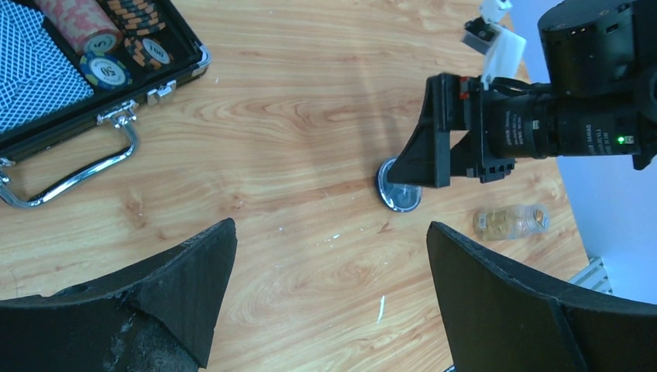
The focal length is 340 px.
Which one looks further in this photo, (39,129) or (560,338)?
(39,129)

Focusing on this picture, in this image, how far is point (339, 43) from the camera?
0.464 metres

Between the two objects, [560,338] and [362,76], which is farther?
[362,76]

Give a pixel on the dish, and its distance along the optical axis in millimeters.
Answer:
[398,196], 440 millimeters

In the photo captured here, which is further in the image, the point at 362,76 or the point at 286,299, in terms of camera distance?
the point at 362,76

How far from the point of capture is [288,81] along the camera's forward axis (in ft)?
1.337

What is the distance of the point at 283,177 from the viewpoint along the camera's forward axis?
1.242 feet

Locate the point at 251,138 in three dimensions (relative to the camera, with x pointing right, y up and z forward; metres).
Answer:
(-0.091, 0.056, 0.369)

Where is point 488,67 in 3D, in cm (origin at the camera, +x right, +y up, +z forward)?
(14.0, 11.0, 30.3)

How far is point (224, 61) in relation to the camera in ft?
1.214

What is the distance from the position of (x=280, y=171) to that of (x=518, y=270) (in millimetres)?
309

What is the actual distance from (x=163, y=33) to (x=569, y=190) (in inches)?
32.88

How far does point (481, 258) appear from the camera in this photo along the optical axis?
0.102m

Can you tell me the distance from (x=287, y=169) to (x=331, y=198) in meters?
0.065

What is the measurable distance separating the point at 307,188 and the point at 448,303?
282 millimetres

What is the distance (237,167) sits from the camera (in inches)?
13.91

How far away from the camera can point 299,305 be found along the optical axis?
1.172 feet

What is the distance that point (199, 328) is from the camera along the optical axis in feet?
0.359
